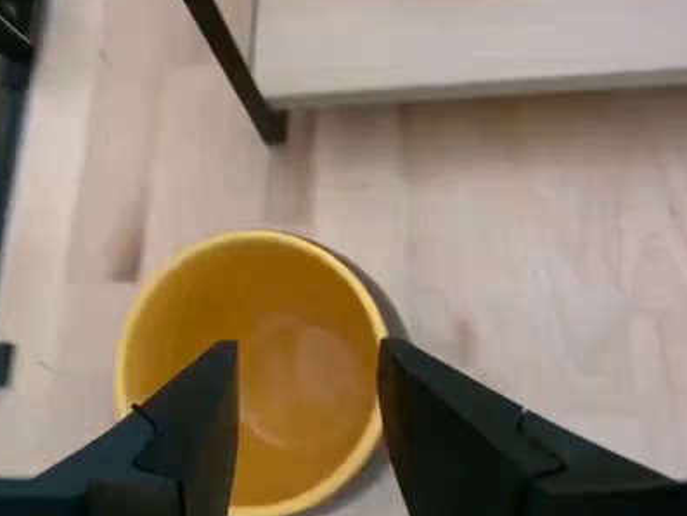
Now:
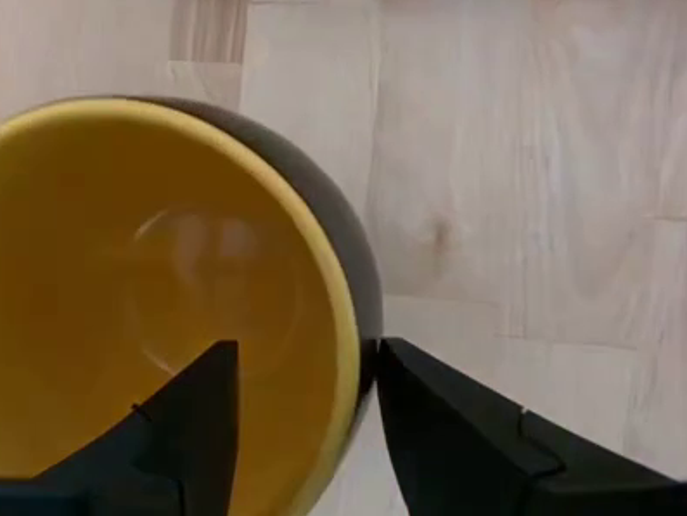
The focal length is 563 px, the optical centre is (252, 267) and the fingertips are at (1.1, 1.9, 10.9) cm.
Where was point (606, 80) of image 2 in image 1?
[569, 219]
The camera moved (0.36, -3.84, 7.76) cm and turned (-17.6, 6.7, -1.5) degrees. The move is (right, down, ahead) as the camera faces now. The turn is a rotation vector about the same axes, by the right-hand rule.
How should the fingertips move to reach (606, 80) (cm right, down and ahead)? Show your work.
Match in image 1: (569, 219)
Lens distortion: small
Without the rotation = (569, 219) rotated by (17.6, -6.7, 1.5) degrees = (510, 50)
Shift in x = 510 - 606 = -96 px
Pixels from centre = 510 - 252 = 258 px
Depth = (focal length * move right - pixels from centre * move ahead) / shift = (563 * 0.36 - 258 * 7.76) / (-96) = (202.68 - 2002.08) / (-96) = -1799.4 / (-96) = 18.7 cm
Right of the camera ≈ 11.9 cm
Down from the camera ≈ -6.3 cm
Offset = (right, down, depth) - fingertips = (11.9, -6.3, 18.7) - (1.1, 1.9, 10.9) = (10.8, -8.2, 7.8) cm
Between the fingers? no
